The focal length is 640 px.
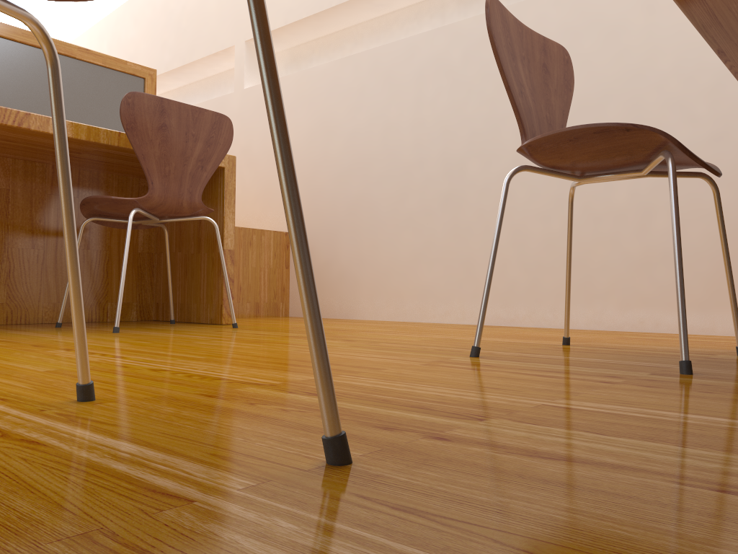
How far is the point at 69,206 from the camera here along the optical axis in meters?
0.63

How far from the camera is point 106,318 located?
2.40 meters

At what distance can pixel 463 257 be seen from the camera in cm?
251

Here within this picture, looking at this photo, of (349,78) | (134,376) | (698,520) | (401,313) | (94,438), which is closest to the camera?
(698,520)

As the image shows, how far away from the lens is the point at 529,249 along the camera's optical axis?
2.33 metres

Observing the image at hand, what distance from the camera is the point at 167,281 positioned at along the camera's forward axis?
2484mm

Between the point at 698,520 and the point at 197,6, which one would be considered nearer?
the point at 698,520

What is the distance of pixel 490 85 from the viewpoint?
8.05 feet

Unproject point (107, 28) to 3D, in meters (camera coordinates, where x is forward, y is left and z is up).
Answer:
(4.43, 1.81, 1.72)

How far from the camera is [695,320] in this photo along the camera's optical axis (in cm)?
197

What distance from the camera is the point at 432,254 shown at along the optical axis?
2.61 metres

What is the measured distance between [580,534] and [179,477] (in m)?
0.23

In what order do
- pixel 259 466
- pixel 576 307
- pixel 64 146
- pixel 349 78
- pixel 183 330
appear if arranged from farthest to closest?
pixel 349 78
pixel 576 307
pixel 183 330
pixel 64 146
pixel 259 466

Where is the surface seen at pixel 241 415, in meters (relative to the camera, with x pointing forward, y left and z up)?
(0.59, 0.12, -0.13)

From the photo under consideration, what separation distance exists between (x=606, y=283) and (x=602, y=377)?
134 centimetres

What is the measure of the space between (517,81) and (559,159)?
0.68ft

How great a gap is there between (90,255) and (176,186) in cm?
63

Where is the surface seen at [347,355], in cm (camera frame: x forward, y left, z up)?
(119, 4, -15)

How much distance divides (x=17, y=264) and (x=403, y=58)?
67.2 inches

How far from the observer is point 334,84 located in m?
2.99

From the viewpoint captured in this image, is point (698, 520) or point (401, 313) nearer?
point (698, 520)

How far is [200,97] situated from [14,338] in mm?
2864

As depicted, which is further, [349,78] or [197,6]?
[197,6]
